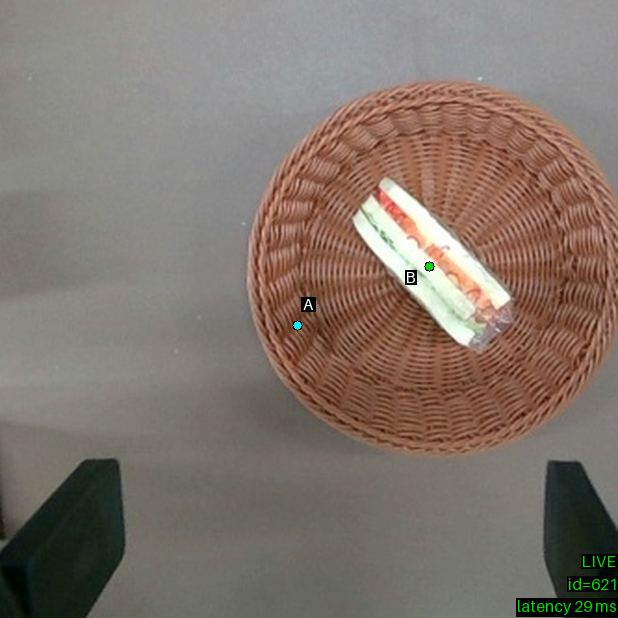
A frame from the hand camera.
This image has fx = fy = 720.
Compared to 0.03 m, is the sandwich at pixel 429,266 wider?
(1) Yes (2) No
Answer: 1
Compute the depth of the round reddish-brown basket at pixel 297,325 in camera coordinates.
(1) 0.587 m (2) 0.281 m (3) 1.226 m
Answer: 1
